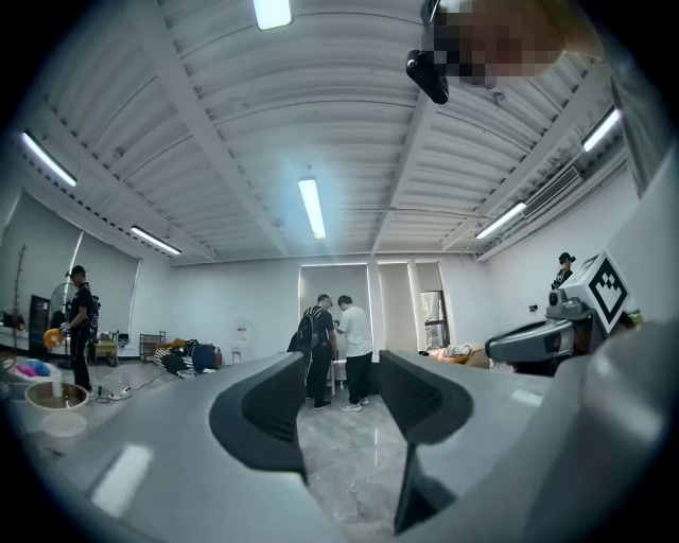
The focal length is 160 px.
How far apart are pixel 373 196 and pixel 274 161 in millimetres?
1336

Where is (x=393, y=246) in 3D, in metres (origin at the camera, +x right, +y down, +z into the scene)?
(1.134, -0.599, 3.410)

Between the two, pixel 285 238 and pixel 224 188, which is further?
pixel 285 238

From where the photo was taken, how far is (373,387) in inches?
87.54

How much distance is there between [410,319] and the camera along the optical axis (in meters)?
3.237

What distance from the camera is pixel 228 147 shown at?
1.172m

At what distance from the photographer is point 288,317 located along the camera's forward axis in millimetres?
3175

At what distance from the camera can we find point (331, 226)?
2.747m

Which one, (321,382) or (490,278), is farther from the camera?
(490,278)

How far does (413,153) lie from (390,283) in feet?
8.676

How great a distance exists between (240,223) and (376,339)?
3352mm

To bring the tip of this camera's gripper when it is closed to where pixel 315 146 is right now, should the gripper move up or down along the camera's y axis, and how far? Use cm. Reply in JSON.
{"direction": "up", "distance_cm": 131.9}

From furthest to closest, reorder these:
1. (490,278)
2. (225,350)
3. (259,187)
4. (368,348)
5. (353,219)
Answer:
(490,278)
(225,350)
(353,219)
(368,348)
(259,187)

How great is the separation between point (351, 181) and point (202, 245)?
339.0 centimetres

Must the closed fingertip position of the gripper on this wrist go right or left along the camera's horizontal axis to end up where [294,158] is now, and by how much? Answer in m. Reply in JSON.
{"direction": "left", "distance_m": 0.507}

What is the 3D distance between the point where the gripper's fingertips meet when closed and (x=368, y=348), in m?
2.267

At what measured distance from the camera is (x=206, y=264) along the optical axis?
3.480 meters

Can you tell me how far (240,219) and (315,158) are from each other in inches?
65.89

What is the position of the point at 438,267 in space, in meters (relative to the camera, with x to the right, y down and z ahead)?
(2.393, -0.146, 3.600)

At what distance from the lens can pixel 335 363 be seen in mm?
2651

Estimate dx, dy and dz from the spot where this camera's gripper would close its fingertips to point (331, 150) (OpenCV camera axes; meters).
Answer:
(-0.110, -1.312, 1.279)

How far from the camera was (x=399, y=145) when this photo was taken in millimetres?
1329

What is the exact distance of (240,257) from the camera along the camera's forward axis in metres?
3.360

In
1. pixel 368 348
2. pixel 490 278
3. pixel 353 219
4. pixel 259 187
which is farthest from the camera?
pixel 490 278

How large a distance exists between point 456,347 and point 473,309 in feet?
6.354

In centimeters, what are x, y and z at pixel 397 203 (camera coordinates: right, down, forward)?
(73.9, -93.9, 196.2)
